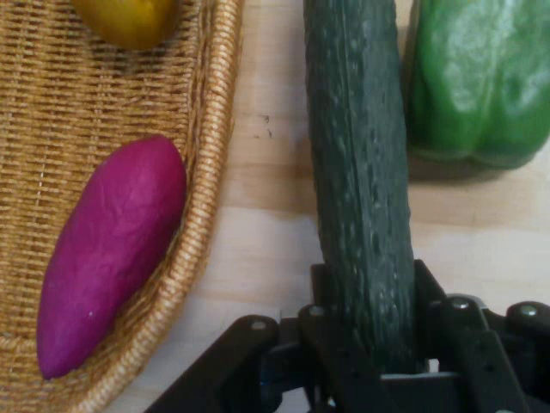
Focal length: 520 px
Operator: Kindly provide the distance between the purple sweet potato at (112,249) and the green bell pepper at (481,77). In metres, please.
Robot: 0.160 metres.
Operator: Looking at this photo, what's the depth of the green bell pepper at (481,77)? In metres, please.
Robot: 0.182 metres.
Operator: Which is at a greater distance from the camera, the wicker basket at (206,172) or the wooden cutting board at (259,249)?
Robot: The wooden cutting board.
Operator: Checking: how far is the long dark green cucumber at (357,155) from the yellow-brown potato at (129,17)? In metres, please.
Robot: 0.152 metres.
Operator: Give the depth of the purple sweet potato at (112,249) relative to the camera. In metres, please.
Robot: 0.222 metres.
